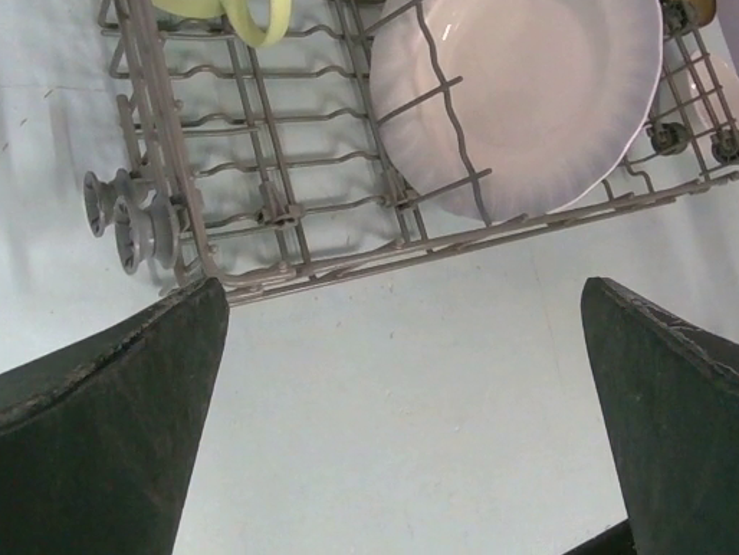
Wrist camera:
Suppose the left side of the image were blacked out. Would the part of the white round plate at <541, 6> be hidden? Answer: No.
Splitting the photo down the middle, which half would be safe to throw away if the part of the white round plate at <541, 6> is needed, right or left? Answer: Left.
